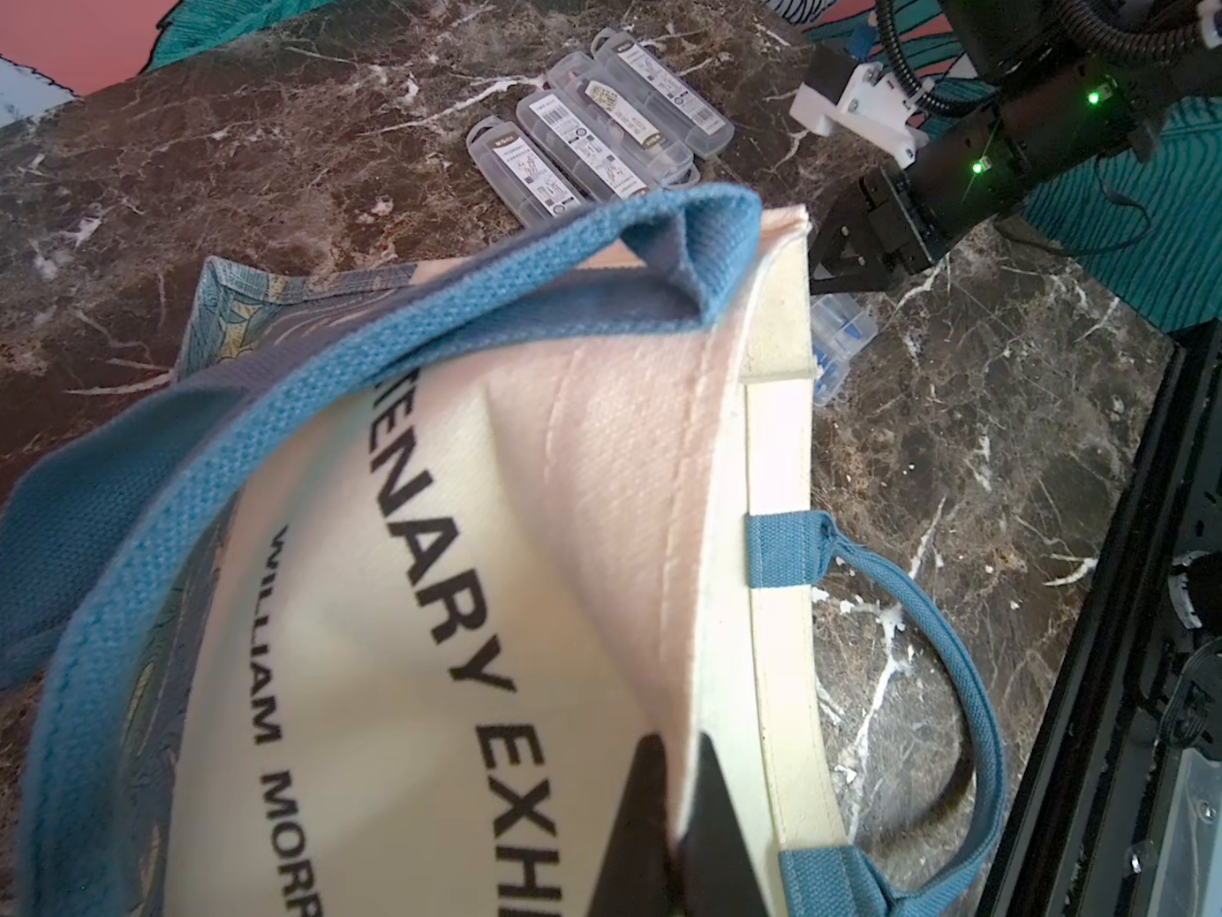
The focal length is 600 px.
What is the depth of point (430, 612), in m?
0.112
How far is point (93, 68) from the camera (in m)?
0.388
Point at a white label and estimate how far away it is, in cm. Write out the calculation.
Pixel: (633, 55)
Edges: (625, 47), (719, 129)
Span in the image = sqrt((719 - 625)^2 + (129 - 47)^2) = 125 px
Physical span ≈ 10.8 cm
Distance from the camera = focal length * physical span / span in the image = 600 * 10.8 / 125 = 51.8 cm
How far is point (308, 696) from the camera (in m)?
0.116
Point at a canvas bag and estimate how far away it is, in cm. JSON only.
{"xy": [410, 581], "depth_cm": 11.2}
